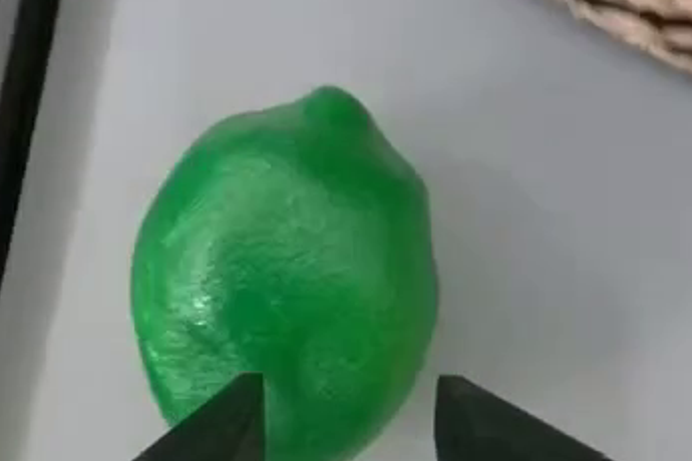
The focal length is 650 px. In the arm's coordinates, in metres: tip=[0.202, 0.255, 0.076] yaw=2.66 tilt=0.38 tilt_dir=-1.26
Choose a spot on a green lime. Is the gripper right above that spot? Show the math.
Green lime: at (285, 283)
Where the gripper would land: (367, 383)
Error right in the image ≈ -0.015 m
Error up in the image ≈ 0.019 m
Image right, in the arm's axes = (cos(yaw), sin(yaw)) = (cos(2.66), sin(2.66)) = (-0.886, 0.463)
Image up, in the arm's axes = (-sin(yaw), cos(yaw)) = (-0.463, -0.886)
Move = error right × image right + error up × image up = -0.015 × (-0.886, 0.463) + 0.019 × (-0.463, -0.886) = (0.004, -0.024) m
Goal = tip + move = (0.202, 0.255) + (0.004, -0.024) = (0.206, 0.231) m
Distance to move = √(0.004² + (-0.024)²) = 0.024 m
Lined up (within 0.02 m)? 0.024 ≥ 0.02, so no
